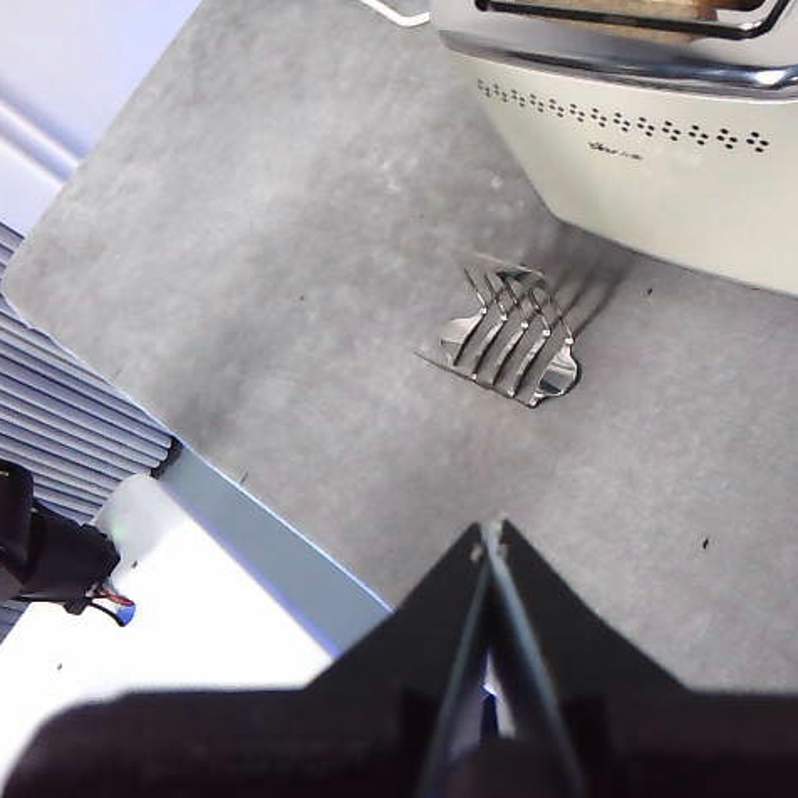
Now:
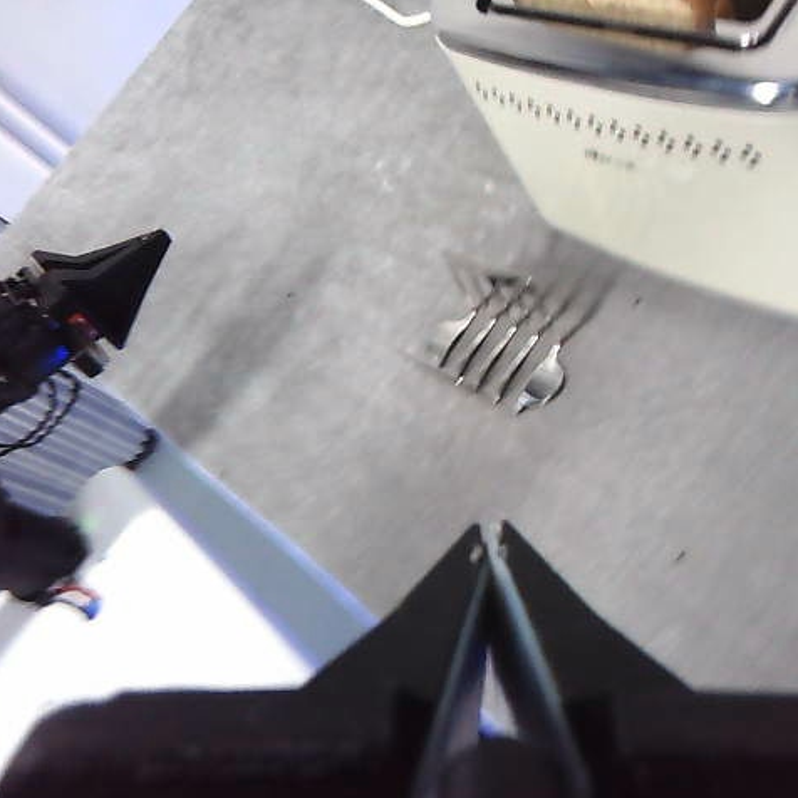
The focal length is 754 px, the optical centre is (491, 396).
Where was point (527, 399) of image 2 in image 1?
[542, 393]
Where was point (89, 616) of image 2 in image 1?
[122, 621]
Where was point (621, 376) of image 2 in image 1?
[636, 366]
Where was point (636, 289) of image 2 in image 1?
[648, 278]
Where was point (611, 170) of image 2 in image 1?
[617, 161]
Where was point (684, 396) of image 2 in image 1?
[701, 384]
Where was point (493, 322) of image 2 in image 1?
[505, 318]
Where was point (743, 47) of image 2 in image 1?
[745, 35]
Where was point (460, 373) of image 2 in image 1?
[474, 369]
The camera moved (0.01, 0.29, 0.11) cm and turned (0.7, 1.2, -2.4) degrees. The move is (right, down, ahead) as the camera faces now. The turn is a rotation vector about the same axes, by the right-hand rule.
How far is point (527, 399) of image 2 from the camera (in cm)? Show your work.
Match in image 1: (542, 393)
Lens distortion: small
With the camera's turn undone = (542, 393) rotated by (-0.7, -1.2, 2.4) degrees = (526, 404)
Shift in y = 404 - 399 = 5 px, too small to triangulate
Estimated depth ~ 48.2 cm
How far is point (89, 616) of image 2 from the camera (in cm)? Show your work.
Match in image 1: (122, 621)
Lens distortion: small
With the camera's turn undone = (122, 621) rotated by (-0.7, -1.2, 2.4) degrees = (91, 617)
Shift in x = 91 - 89 = 2 px, too small to triangulate
Estimated depth ~ 58.3 cm
